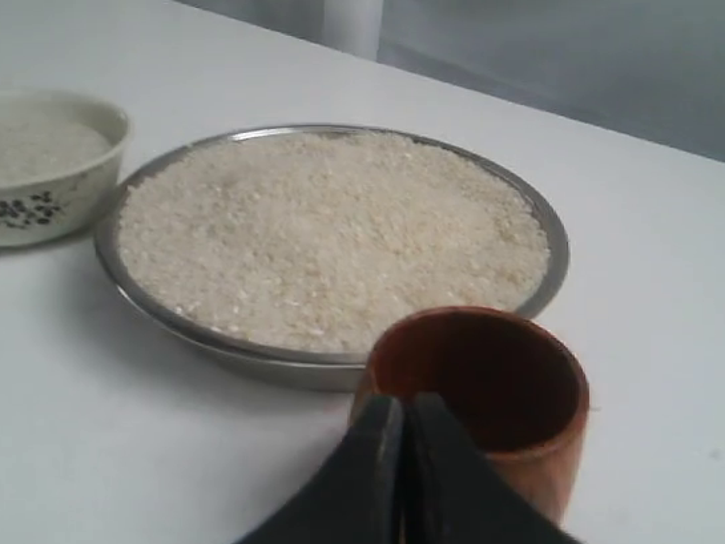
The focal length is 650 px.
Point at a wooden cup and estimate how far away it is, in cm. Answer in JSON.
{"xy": [508, 379], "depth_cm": 23.0}
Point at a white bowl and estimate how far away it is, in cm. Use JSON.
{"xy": [44, 206], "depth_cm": 32.5}
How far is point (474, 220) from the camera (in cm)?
36.5
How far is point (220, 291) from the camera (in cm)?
28.5
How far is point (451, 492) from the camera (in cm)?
8.5
